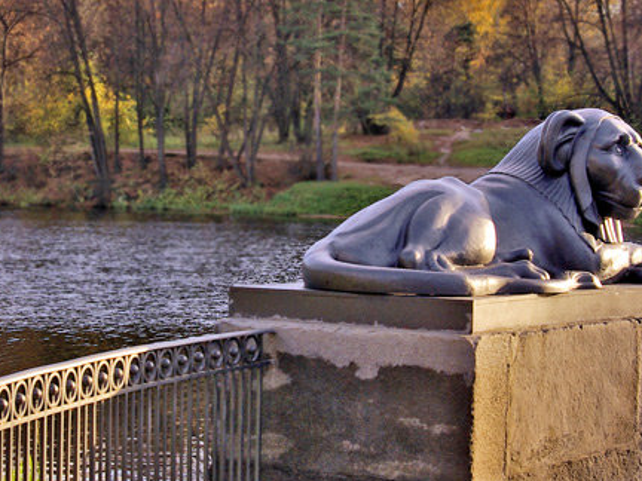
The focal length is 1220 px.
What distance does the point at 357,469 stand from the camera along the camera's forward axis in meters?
5.31

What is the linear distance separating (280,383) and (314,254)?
647mm

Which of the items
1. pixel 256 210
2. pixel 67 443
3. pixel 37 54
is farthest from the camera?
pixel 37 54

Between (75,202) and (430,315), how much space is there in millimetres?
53149

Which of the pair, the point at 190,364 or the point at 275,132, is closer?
the point at 190,364

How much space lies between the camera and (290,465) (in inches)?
215

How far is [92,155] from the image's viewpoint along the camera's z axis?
60.3 metres

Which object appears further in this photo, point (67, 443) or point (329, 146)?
point (329, 146)

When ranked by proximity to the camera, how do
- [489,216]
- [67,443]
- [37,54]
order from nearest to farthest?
[67,443]
[489,216]
[37,54]

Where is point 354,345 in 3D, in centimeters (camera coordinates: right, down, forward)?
(15, 45, 527)

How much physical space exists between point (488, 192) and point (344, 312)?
4.22ft

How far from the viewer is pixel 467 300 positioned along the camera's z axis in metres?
5.11

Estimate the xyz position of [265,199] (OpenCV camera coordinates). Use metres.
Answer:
(-2.43, -1.79, 53.35)

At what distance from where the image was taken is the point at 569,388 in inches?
222

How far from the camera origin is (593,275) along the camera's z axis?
6085mm

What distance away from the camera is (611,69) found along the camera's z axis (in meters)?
58.4

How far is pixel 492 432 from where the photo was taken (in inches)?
204

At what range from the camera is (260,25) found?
5751 centimetres

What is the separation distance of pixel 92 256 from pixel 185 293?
8.49 m

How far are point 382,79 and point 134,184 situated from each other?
42.6 feet

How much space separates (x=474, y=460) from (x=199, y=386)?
1.26 meters

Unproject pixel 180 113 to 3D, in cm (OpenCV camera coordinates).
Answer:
(-733, -664, 6395)
